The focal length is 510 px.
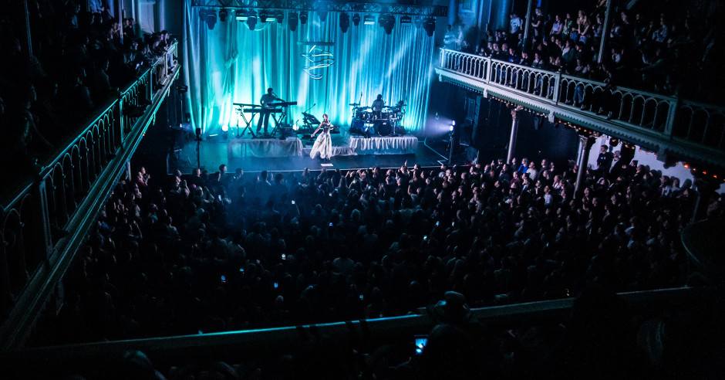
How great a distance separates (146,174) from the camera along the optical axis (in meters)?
10.9

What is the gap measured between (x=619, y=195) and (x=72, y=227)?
32.8ft

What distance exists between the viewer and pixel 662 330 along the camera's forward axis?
142cm

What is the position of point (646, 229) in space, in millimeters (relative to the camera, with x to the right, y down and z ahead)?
(5149, 720, 9180)

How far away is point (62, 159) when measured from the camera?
360 centimetres

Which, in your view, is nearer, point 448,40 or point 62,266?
point 62,266

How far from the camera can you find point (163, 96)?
1161 centimetres

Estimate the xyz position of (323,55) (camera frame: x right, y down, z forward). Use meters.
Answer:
(-1.53, -5.27, 19.95)

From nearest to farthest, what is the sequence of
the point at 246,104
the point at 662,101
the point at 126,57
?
the point at 126,57 → the point at 662,101 → the point at 246,104

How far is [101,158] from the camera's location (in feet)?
17.5

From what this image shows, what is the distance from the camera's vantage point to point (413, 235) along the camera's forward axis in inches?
322

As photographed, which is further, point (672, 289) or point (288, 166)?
point (288, 166)

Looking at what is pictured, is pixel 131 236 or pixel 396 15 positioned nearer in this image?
pixel 131 236

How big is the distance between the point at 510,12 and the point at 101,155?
16.3 metres

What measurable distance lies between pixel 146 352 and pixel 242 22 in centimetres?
1903

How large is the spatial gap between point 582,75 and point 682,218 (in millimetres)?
4069

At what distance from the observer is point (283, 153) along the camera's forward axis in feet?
55.0

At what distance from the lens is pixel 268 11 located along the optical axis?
16.5m

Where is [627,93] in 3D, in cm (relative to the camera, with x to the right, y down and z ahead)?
(542, -198, 1037)

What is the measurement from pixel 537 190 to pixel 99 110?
32.1 ft

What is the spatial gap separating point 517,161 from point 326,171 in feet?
26.4

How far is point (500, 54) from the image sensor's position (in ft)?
52.0

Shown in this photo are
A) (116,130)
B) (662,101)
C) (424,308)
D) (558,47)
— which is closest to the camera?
(424,308)
